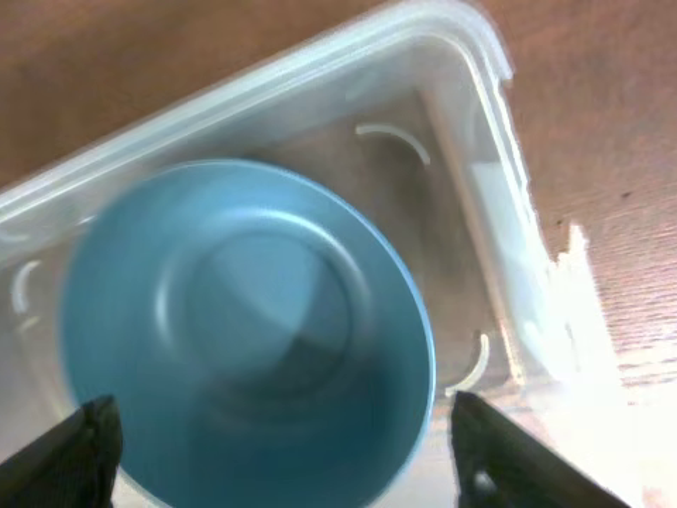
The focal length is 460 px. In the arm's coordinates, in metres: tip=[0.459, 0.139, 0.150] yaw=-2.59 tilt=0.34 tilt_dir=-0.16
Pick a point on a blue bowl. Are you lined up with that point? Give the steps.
Blue bowl: pixel (244, 319)
Where the gripper would land: (348, 268)
Error right in the picture ≈ -0.055 m
Error up in the picture ≈ -0.033 m
Picture right, in the arm's axes = (cos(yaw), sin(yaw)) = (cos(-2.59), sin(-2.59)) = (-0.852, -0.524)
Picture up, in the arm's axes = (-sin(yaw), cos(yaw)) = (0.524, -0.852)
Move = error right · picture right + error up · picture up = -0.055 · (-0.852, -0.524) + (-0.033) · (0.524, -0.852) = (0.030, 0.057) m
New position = tip + move = (0.459, 0.139) + (0.030, 0.057) = (0.489, 0.196) m
Length of the move = √(0.030² + 0.057²) = 0.064 m
Lined up (within 0.02 m)? 0.064 ≥ 0.02, so no
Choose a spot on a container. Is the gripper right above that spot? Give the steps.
Container: pixel (370, 110)
Where the gripper would land: (348, 268)
Error right in the picture ≈ 0.005 m
Error up in the picture ≈ 0.075 m
Picture right, in the arm's axes = (cos(yaw), sin(yaw)) = (cos(-2.59), sin(-2.59)) = (-0.852, -0.524)
Picture up, in the arm's axes = (-sin(yaw), cos(yaw)) = (0.524, -0.852)
Move = error right · picture right + error up · picture up = 0.005 · (-0.852, -0.524) + 0.075 · (0.524, -0.852) = (0.035, -0.067) m
New position = tip + move = (0.459, 0.139) + (0.035, -0.067) = (0.494, 0.072) m
Length of the move = √(0.035² + (-0.067)²) = 0.076 m
Lined up (within 0.02 m)? 0.076 ≥ 0.02, so no
